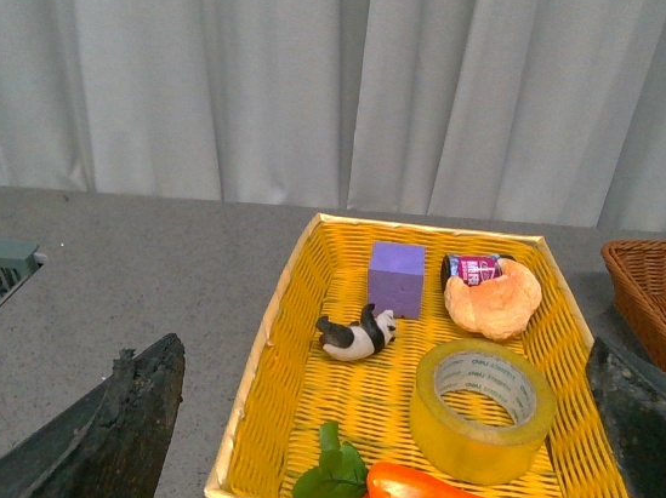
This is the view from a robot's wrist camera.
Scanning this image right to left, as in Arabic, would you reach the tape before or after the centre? before
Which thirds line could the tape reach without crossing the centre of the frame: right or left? right
